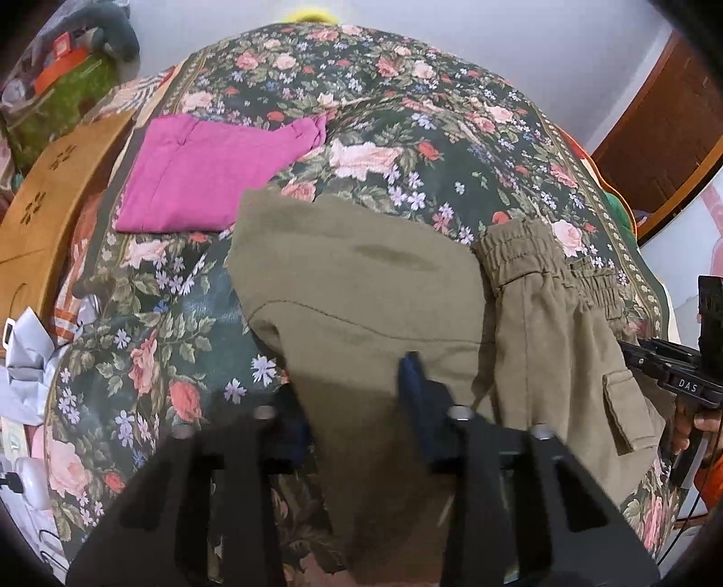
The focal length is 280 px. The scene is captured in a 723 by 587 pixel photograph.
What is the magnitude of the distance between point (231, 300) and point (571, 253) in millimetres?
334

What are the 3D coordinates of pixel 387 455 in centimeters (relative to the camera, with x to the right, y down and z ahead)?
(0.9, 6.4, 9.4)

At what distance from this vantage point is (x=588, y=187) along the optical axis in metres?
0.319

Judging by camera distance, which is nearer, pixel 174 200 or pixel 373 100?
pixel 174 200

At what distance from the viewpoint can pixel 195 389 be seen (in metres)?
0.112

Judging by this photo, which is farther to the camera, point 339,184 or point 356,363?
point 339,184

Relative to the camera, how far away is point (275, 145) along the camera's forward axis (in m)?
0.291

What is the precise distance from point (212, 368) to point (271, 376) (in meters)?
0.032

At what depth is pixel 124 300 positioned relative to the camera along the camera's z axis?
16.6 cm

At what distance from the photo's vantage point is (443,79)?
406 millimetres

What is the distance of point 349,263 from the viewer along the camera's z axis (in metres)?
0.134

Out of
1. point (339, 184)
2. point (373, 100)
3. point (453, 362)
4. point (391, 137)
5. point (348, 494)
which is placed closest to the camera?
point (348, 494)

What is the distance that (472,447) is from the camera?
2.46 inches

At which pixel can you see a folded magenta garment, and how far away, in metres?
(198, 180), 0.238 metres

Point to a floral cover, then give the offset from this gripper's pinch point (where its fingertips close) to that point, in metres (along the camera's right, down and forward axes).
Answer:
(384,113), offset (0.022, -0.208, 0.100)

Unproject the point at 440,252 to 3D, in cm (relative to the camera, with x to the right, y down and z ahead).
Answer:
(4.3, -2.1, 14.9)

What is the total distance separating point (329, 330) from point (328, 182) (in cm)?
10.8

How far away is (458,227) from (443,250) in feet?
0.189

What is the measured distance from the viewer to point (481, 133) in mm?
332
